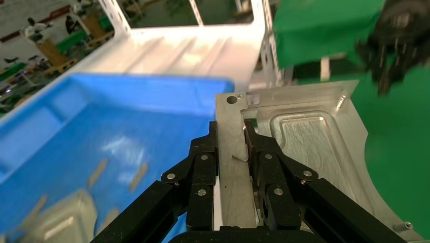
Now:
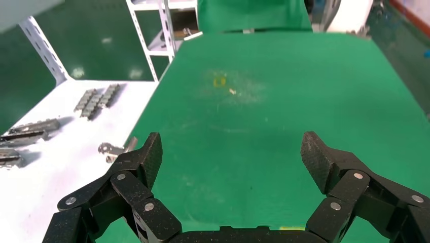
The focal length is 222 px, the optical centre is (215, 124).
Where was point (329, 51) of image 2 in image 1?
out of view
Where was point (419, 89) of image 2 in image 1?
out of view
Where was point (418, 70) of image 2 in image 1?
out of view
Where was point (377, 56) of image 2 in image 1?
out of view
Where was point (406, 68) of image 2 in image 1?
out of view
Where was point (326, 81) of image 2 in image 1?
out of view
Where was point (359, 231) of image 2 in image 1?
out of view
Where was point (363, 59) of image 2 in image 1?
out of view
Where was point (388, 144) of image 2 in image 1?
out of view
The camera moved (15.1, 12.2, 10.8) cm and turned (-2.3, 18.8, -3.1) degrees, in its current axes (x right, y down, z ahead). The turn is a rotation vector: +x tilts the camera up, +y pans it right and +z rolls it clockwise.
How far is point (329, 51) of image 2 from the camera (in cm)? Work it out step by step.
In image 1: out of view, so can't triangulate
Depth ~ 67.6 cm
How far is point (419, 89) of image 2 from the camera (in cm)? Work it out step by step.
In image 1: out of view, so can't triangulate
Depth ~ 201.2 cm
